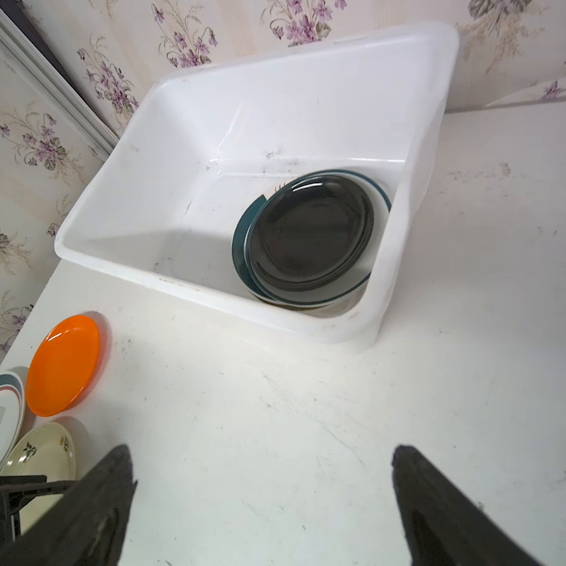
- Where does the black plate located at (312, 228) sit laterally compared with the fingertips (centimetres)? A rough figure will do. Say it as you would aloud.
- Right by seven centimetres
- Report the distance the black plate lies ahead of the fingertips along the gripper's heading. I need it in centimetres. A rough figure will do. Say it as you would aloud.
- Thirty-one centimetres
